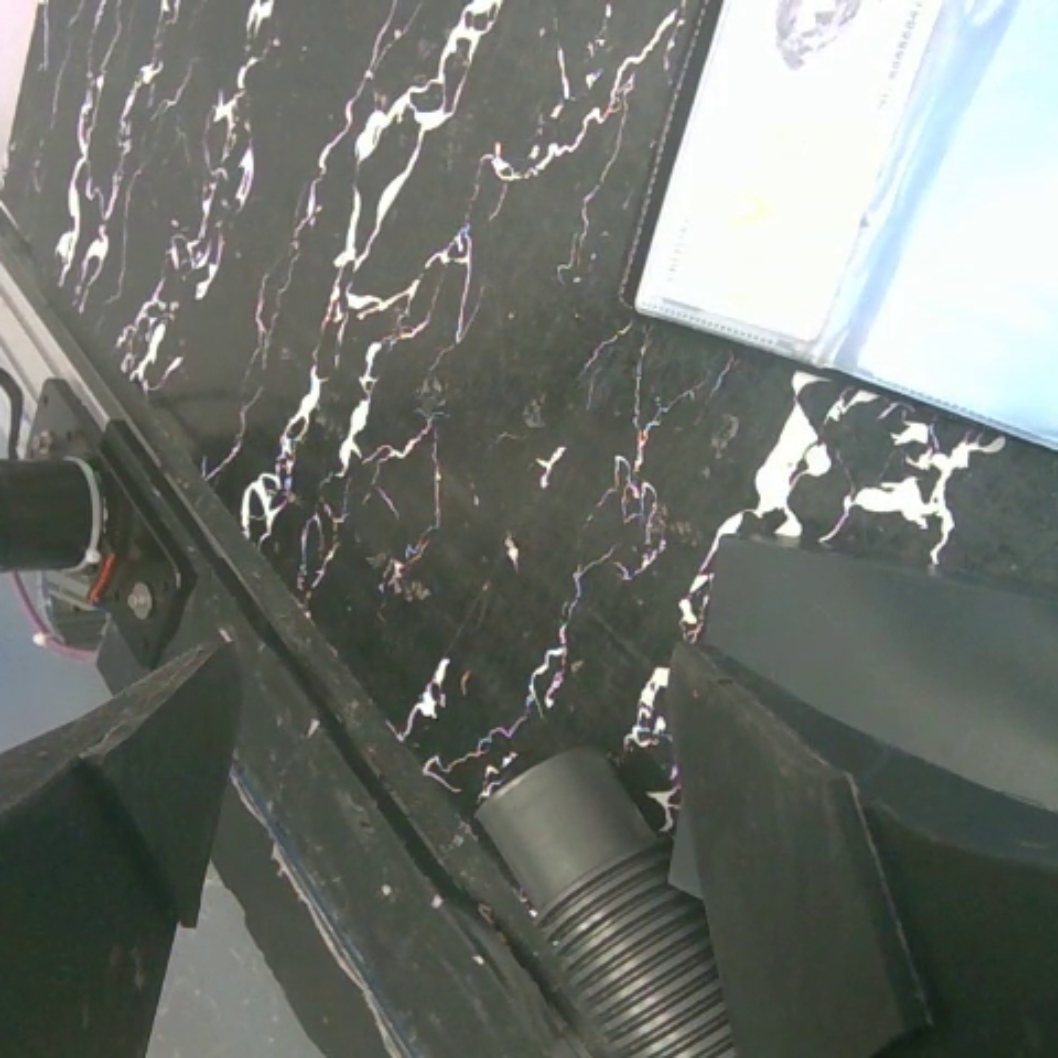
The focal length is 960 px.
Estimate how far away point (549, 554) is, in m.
0.323
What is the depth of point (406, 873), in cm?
38.3
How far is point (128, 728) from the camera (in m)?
0.104
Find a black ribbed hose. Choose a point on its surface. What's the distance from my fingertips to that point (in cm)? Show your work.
Where the fingertips would meet: at (452, 661), depth ≈ 14.9 cm
Black ribbed hose: at (583, 849), depth ≈ 27.5 cm
Forward = object depth - fingertip depth = 27.5 - 14.9 = 12.6 cm
Right of the fingertips ≈ 3.6 cm
Down from the fingertips ≈ 7.1 cm
Total distance = sqrt(forward^2 + right^2 + down^2) = sqrt(12.6^2 + 3.6^2 + 7.1^2) = 14.9 cm
